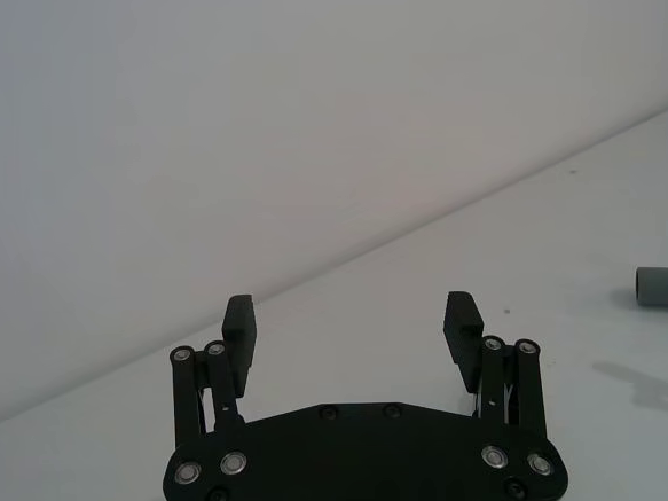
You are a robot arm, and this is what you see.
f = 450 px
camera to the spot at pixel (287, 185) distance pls approximately 0.379 metres
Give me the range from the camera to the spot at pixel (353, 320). approximately 0.345 metres
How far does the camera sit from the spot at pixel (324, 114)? approximately 0.371 metres
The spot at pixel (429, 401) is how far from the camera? approximately 0.274 metres
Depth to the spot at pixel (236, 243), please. approximately 0.375 metres
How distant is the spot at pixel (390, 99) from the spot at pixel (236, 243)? approximately 0.185 metres
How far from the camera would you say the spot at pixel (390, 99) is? approximately 0.402 metres
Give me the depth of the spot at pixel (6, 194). approximately 0.276 metres
